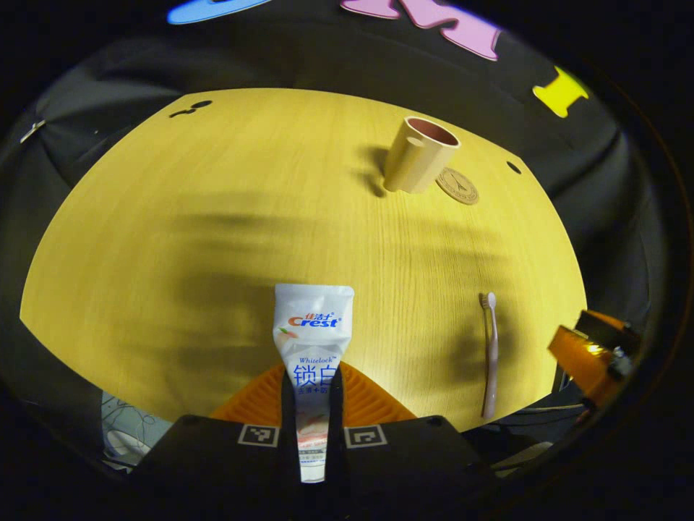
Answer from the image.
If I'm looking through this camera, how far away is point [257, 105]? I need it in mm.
roughly 366 millimetres
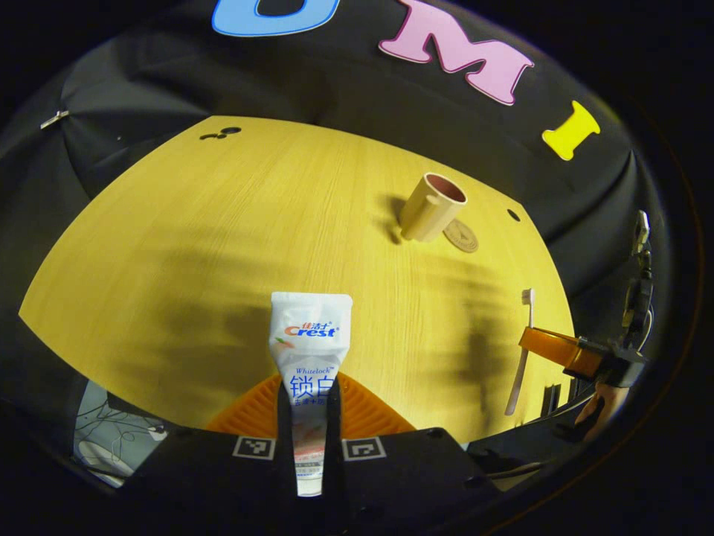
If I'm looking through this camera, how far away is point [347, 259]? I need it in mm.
roughly 318 millimetres
